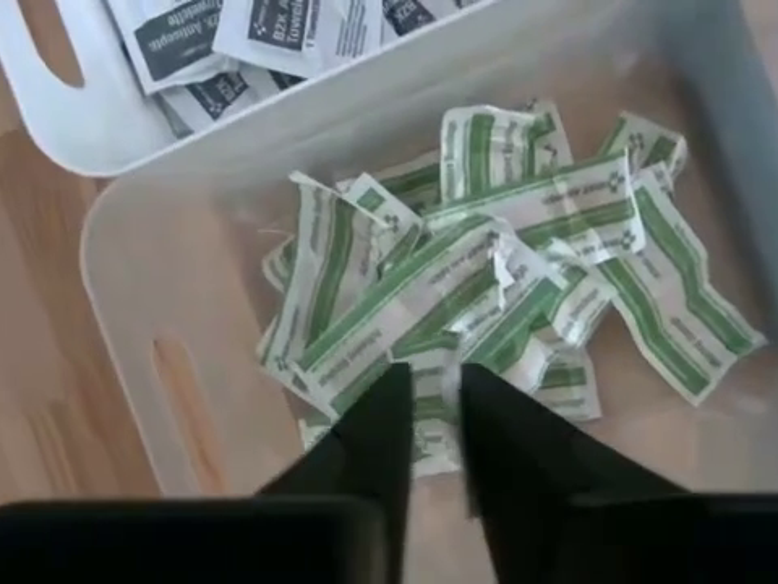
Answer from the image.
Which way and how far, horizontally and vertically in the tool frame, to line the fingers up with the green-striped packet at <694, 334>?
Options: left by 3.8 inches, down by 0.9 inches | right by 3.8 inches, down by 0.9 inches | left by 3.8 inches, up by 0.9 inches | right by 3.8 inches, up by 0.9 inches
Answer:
right by 3.8 inches, down by 0.9 inches
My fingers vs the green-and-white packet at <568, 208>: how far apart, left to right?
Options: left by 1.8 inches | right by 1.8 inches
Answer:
right by 1.8 inches
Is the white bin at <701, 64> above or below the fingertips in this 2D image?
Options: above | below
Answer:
above
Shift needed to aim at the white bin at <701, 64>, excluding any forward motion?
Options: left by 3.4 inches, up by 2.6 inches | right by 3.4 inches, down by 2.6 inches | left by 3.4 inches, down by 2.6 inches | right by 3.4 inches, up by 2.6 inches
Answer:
right by 3.4 inches, up by 2.6 inches
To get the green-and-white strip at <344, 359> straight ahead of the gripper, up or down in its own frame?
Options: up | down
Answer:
down
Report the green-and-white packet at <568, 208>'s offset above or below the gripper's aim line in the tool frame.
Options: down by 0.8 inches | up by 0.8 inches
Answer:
up by 0.8 inches
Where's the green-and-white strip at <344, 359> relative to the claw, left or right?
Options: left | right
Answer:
left
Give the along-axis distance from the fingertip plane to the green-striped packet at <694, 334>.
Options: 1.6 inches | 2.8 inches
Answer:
2.8 inches
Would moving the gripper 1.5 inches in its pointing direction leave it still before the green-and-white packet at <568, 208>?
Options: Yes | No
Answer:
Yes
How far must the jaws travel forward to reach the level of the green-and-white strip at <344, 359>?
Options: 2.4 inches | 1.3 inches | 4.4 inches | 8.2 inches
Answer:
2.4 inches
